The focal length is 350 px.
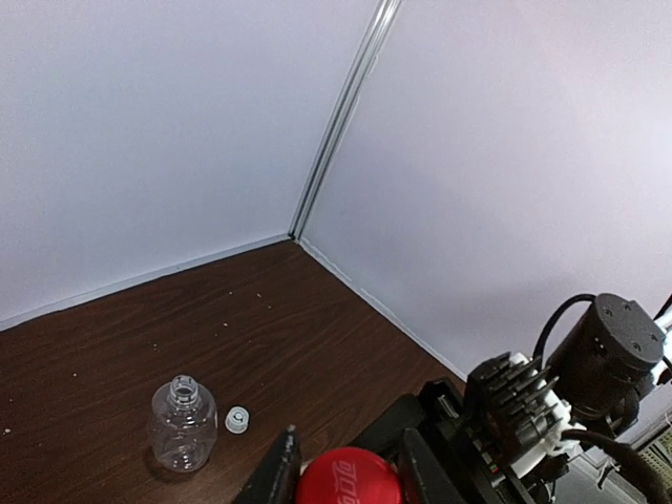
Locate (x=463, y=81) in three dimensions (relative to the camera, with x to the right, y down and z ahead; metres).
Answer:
(0.239, -0.367, 0.624)

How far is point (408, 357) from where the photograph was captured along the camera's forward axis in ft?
2.345

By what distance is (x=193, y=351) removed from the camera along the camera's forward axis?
53.1cm

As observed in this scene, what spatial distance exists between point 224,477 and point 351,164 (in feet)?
2.302

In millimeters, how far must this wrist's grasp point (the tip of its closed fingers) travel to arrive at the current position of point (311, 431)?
456

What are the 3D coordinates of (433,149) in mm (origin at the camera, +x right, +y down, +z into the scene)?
(184, -238, 702)

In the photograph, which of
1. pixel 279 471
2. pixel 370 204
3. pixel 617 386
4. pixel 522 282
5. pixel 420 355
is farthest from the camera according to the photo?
pixel 370 204

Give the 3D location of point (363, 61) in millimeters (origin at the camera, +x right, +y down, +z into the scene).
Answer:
(42, -460, 719)

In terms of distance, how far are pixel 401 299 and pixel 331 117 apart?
46.8 centimetres

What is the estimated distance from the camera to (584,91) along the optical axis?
0.492m

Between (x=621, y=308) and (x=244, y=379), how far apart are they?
51.3 cm

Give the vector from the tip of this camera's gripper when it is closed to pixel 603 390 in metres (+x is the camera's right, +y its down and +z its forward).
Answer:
(0.142, 0.018, 0.059)

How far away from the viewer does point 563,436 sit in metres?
0.109

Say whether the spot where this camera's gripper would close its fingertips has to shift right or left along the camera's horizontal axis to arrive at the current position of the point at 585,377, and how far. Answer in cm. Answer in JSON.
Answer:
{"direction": "right", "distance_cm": 13.3}

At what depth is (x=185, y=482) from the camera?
1.178 ft

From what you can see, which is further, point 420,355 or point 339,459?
point 420,355

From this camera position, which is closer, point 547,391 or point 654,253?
point 547,391

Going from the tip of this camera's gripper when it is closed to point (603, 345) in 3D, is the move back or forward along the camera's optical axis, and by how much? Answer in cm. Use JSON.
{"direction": "forward", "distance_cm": 5.7}

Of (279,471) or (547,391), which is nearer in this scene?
(279,471)

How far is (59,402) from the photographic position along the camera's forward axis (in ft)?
1.154

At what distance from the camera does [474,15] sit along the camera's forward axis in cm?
56.6

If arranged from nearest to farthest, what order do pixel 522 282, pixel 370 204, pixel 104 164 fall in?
pixel 104 164
pixel 522 282
pixel 370 204

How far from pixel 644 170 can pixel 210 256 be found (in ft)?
2.902

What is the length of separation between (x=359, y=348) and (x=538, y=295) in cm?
37.7

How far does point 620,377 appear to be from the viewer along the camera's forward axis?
14.3cm

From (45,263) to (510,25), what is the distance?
3.063 ft

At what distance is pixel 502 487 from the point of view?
0.461 ft
